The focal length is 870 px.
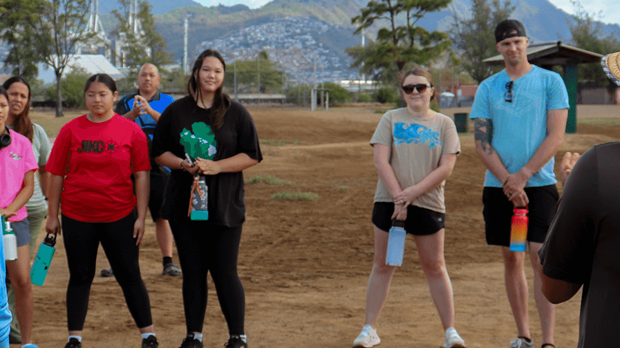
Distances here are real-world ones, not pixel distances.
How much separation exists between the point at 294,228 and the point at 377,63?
23.2 meters

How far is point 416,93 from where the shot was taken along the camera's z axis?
611 centimetres

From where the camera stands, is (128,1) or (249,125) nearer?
(249,125)

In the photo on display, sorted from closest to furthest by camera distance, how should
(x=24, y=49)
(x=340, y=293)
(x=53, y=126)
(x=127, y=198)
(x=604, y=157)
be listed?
(x=604, y=157) → (x=127, y=198) → (x=340, y=293) → (x=53, y=126) → (x=24, y=49)

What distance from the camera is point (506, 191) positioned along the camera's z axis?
5793 mm

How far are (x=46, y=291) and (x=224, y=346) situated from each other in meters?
2.77

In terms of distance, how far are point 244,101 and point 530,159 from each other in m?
51.8

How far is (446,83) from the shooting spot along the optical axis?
58.2m

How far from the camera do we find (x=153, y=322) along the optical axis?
272 inches

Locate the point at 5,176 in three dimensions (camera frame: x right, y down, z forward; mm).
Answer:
(-2008, 15, 5692)

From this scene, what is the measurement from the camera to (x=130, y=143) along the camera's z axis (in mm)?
5935

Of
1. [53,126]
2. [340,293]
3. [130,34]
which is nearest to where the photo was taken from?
[340,293]

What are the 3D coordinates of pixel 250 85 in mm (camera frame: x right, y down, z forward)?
(-4235, -6271, 61606)

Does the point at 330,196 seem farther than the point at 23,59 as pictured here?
No

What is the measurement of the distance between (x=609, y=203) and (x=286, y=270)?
7806 mm

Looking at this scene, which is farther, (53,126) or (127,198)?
(53,126)

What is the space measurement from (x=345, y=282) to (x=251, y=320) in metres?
1.91

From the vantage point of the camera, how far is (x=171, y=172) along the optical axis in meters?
5.97

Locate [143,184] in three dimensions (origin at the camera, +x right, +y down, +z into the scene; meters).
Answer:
(-1.15, 0.07, 5.97)

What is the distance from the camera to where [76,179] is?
231 inches

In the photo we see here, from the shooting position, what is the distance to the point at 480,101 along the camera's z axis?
6.04m

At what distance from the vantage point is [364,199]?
15.8 meters

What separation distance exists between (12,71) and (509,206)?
58.5 meters
